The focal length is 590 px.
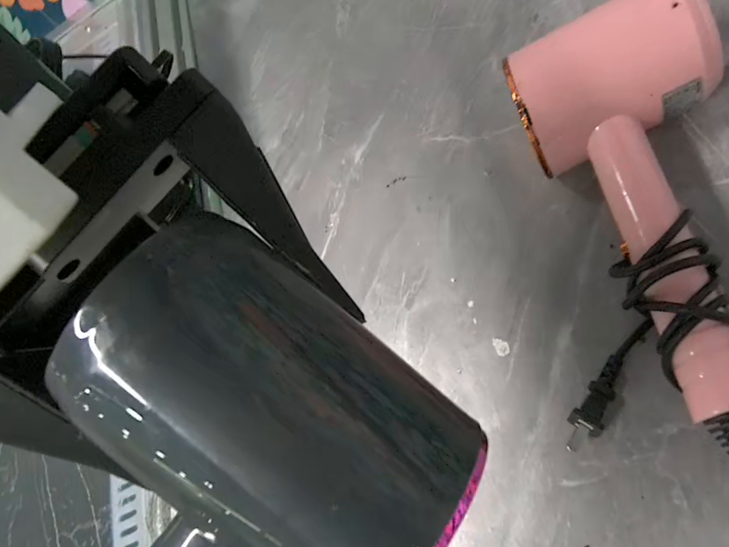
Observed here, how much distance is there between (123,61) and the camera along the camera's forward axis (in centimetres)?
17.6

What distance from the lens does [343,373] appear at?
0.15m

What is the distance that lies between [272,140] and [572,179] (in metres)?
0.27

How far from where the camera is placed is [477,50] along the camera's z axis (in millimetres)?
460

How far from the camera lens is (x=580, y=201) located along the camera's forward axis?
0.38m

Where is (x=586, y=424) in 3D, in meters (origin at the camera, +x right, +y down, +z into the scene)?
(0.125, 0.078, 0.312)

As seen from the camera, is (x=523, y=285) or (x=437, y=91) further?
(x=437, y=91)

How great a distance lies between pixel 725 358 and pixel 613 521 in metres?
0.10

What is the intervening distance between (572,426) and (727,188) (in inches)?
6.34

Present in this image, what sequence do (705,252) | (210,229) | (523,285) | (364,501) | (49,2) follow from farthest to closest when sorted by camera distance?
(49,2), (523,285), (705,252), (210,229), (364,501)

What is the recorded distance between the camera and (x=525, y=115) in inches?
13.39

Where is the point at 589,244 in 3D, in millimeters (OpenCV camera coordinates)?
(145, -17, 365)

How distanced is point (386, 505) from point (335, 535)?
14mm

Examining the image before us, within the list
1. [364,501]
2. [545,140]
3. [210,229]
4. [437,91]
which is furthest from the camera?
[437,91]

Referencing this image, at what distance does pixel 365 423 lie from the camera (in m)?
0.15

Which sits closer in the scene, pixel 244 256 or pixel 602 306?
pixel 244 256

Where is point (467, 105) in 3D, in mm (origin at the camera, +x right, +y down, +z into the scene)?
(81, -117, 448)

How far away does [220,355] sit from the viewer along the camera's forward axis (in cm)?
14.7

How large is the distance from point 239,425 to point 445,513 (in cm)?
5.4

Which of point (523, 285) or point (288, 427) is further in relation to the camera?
point (523, 285)

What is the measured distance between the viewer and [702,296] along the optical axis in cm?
27.8

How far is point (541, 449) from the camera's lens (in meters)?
0.34

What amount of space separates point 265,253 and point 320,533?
0.231 feet
